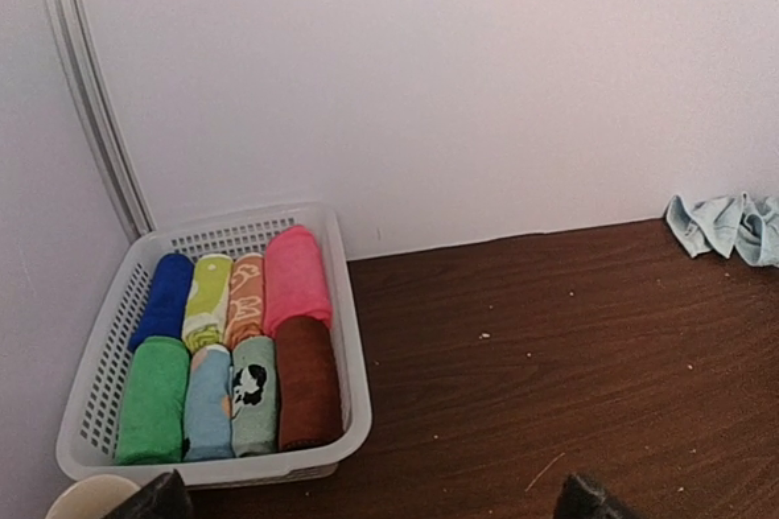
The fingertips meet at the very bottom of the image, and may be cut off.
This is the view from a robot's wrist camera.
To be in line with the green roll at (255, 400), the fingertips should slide 4 inches left.
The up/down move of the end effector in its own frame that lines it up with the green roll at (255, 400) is 6 inches down.
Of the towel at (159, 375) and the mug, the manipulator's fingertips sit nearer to the mug.
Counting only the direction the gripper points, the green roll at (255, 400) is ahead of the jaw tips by 9 inches.
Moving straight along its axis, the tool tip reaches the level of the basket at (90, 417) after 7 inches.
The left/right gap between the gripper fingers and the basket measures 10 inches left.
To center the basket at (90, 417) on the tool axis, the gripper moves 10 inches left and 7 inches down.
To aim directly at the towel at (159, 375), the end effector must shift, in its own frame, down.
